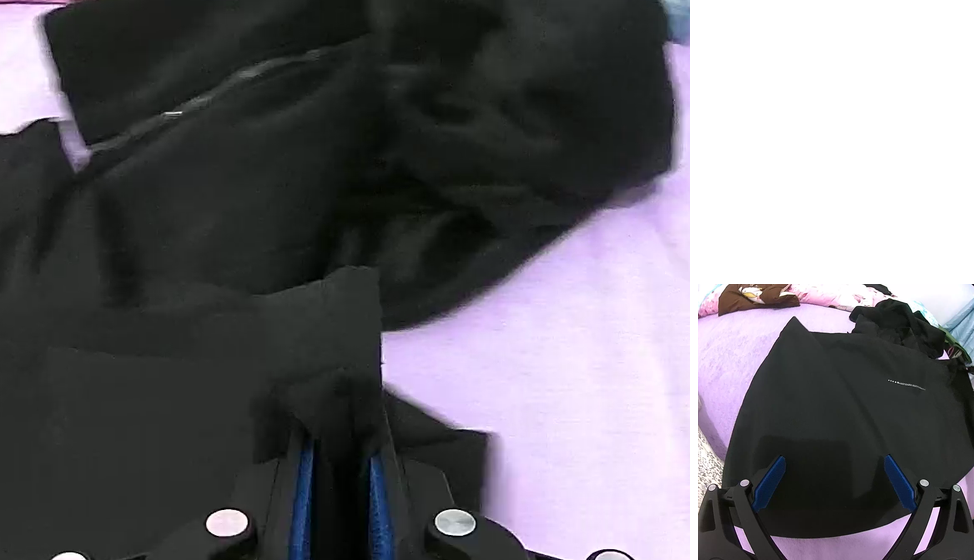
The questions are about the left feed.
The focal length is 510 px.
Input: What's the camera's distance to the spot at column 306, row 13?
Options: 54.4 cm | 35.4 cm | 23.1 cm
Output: 35.4 cm
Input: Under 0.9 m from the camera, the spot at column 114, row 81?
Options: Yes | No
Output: Yes
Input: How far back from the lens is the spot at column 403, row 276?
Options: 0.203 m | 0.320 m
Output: 0.320 m
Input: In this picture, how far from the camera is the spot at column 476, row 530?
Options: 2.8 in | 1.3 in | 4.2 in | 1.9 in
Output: 2.8 in
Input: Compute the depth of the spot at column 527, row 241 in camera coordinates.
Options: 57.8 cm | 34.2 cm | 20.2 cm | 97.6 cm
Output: 34.2 cm
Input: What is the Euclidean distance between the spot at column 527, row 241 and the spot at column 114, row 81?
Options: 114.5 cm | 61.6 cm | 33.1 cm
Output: 33.1 cm
